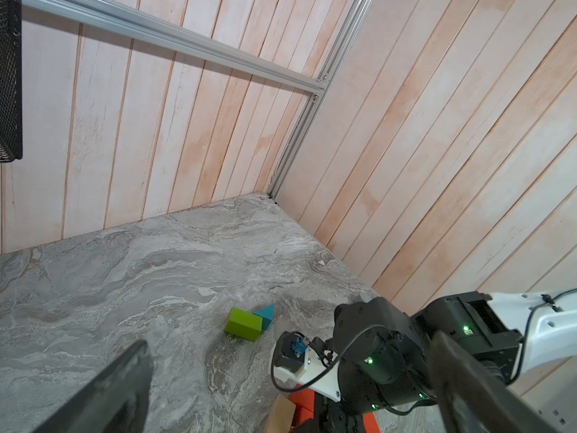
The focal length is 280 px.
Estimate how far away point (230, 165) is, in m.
0.762
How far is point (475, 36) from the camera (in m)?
0.679
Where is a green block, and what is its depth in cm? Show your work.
Pixel: (243, 324)
Edges: (227, 318), (261, 330)
Size in the image = √((261 − 227)² + (330 − 318)²) = 36 px
Real size ≈ 6.2 cm
Distance from the camera = focal length × real size / size in the image = 280 × 6.2 / 36 = 48.2 cm
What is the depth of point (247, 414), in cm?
40.6
